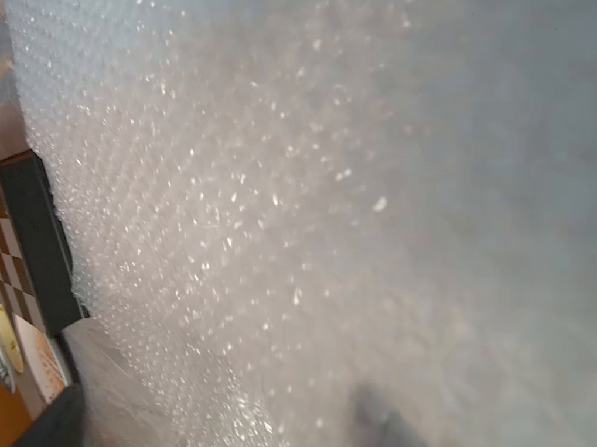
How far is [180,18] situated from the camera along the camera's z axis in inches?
5.26

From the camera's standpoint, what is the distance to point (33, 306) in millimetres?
339

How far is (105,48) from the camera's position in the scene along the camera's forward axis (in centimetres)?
16.8

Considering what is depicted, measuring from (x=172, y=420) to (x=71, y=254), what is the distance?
0.541 ft

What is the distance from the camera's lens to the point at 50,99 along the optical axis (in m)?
0.256

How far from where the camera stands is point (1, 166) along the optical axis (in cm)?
29.4

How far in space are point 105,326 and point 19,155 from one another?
0.545 ft

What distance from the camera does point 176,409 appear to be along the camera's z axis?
306 millimetres

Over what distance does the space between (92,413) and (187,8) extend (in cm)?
50.6

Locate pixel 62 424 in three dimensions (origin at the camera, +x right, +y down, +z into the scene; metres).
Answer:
(-0.049, 0.039, 0.077)

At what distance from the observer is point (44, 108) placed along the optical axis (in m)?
0.269

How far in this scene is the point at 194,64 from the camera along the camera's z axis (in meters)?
0.138

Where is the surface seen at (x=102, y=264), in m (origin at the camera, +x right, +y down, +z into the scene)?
(-0.159, 0.032, 0.300)

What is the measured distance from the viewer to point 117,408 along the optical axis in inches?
15.84

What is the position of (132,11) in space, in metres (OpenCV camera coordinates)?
(-0.068, -0.082, 0.147)
